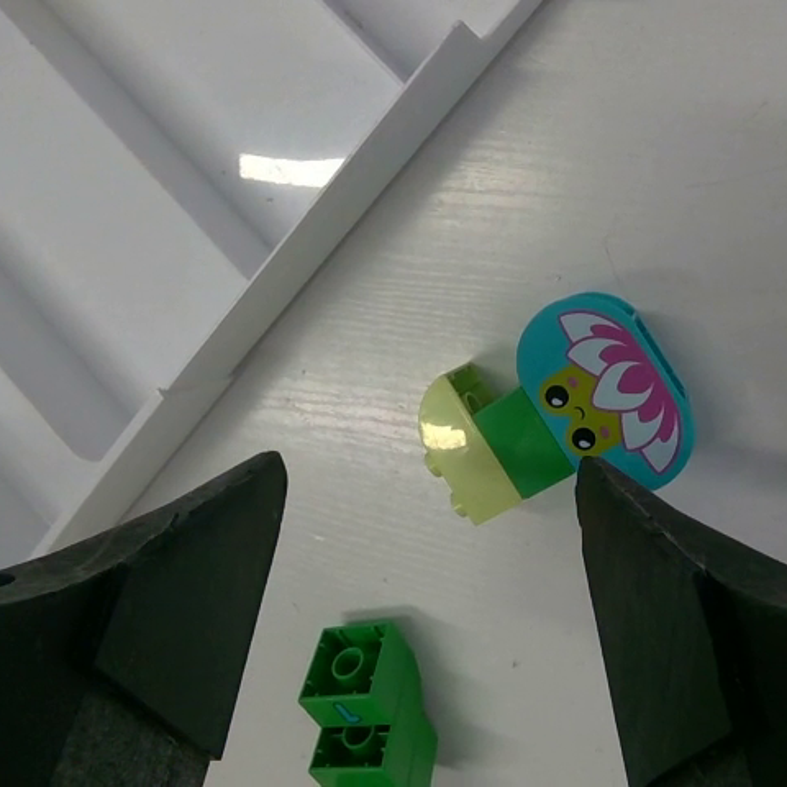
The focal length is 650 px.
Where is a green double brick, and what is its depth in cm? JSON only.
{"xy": [363, 689], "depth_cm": 24.1}
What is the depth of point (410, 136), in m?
0.21
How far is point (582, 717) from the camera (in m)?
0.24
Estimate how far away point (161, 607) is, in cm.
8.9
